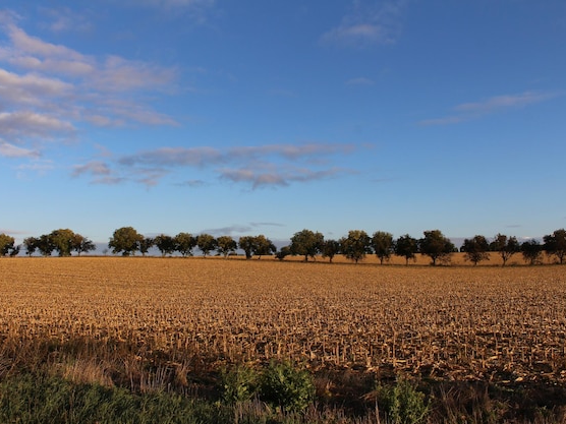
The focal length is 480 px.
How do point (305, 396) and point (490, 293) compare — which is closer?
point (305, 396)

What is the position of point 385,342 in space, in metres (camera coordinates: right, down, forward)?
(3.52, 4.50, 16.51)

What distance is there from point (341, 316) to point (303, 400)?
51.0ft

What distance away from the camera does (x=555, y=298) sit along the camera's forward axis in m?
32.5

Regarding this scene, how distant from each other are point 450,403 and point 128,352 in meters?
9.27

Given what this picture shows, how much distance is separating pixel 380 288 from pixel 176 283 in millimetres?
23683

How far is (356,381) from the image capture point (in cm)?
1069

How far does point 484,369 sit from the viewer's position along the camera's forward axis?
12.4 meters

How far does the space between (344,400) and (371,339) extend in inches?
305

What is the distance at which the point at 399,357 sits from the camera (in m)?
13.9

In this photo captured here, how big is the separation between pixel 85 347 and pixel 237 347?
4.69 meters

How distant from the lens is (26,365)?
33.5 ft

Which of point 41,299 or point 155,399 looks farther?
point 41,299

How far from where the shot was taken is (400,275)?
67.9m

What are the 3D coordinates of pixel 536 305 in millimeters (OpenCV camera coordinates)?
(14767, 5460, 28059)

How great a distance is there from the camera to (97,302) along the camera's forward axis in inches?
1295

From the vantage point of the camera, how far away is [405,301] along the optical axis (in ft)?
105

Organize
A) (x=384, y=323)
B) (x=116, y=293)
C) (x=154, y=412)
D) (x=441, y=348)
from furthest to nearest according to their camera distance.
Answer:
(x=116, y=293)
(x=384, y=323)
(x=441, y=348)
(x=154, y=412)

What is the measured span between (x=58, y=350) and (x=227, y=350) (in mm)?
4931

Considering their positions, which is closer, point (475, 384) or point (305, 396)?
point (305, 396)

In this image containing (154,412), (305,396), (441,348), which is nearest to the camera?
(154,412)

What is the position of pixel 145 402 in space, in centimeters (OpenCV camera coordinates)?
(-198, 274, 680)

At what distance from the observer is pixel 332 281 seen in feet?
187
